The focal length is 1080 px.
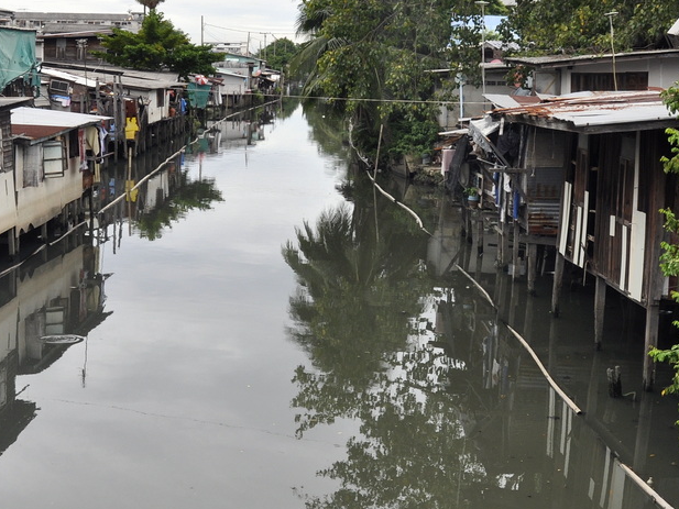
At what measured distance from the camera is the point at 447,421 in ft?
47.3

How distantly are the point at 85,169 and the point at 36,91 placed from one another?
3628 mm

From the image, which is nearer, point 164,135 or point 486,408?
point 486,408

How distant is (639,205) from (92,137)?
23.0 meters

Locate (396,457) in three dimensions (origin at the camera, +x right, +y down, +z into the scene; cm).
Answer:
(68, 246, 1305)

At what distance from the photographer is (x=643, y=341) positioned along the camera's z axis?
1733 cm

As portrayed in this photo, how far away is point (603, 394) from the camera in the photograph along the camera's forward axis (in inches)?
593

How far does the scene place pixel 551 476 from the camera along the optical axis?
40.6 feet

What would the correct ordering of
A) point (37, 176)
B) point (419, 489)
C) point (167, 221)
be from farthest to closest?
point (167, 221), point (37, 176), point (419, 489)

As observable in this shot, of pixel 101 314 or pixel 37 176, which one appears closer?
pixel 101 314

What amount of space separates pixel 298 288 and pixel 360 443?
9387 millimetres

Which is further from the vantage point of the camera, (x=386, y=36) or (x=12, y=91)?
(x=386, y=36)

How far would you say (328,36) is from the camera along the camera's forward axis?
4022 cm

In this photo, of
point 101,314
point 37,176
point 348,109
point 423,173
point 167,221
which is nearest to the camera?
point 101,314

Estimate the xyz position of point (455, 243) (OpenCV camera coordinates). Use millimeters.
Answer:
(3022, -281, 28815)

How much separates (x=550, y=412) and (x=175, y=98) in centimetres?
4713

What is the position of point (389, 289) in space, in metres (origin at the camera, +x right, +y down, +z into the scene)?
(1.04, 0.76, 23.09)

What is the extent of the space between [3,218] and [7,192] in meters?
0.60

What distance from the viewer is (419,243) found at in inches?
1127

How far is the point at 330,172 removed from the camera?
1820 inches

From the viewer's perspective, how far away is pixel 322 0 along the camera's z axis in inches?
1618

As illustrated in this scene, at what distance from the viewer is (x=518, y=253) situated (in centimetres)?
2384

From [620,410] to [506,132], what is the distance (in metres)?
8.44
